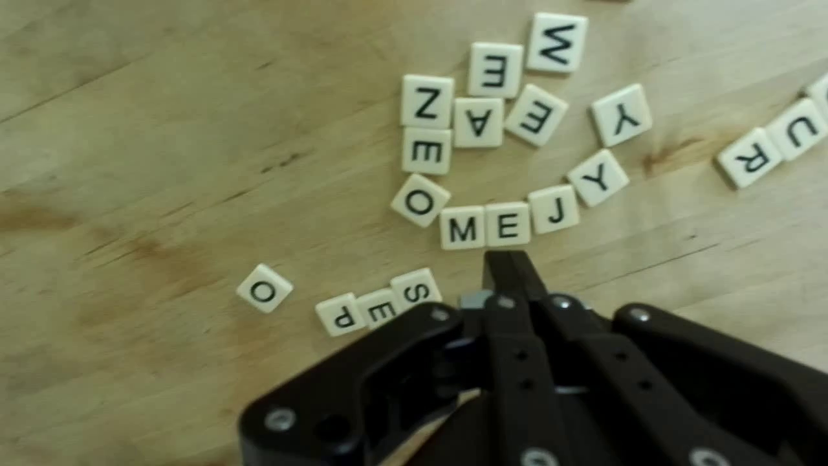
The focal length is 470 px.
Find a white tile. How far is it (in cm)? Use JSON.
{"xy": [539, 110], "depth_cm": 18.0}
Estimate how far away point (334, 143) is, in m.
0.19
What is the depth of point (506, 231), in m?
0.20
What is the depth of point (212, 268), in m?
0.21
